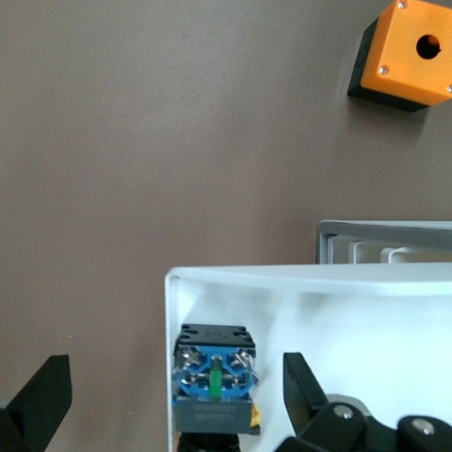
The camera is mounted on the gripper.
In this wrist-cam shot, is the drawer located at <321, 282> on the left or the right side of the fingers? Right.
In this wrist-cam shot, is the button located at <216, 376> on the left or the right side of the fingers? Right.
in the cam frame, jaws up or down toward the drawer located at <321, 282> Up.
